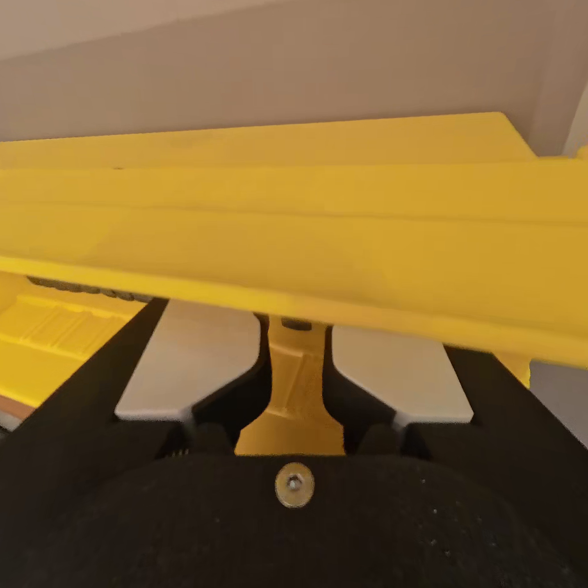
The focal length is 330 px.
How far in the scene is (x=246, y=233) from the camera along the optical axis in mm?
65

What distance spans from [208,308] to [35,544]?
51 millimetres

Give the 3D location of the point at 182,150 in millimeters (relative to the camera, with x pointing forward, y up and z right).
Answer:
(122, 56, -43)

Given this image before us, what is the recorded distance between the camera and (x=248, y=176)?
0.274 feet

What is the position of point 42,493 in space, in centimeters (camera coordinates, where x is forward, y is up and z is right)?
(5.5, -3.0, -3.9)

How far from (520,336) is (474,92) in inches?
3.81

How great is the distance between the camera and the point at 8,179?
11.3 centimetres

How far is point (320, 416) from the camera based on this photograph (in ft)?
0.431

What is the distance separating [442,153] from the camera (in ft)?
0.274

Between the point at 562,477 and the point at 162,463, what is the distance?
2.55 inches

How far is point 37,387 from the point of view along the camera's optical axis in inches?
6.77

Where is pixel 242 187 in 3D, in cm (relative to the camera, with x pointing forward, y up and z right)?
(8.0, 2.7, -1.3)

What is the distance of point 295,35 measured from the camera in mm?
104

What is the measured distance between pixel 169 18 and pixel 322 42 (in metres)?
0.060

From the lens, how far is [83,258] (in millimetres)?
66

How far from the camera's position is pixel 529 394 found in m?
0.071

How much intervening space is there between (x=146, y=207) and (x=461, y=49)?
0.338 ft

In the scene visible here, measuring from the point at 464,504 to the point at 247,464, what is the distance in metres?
0.032
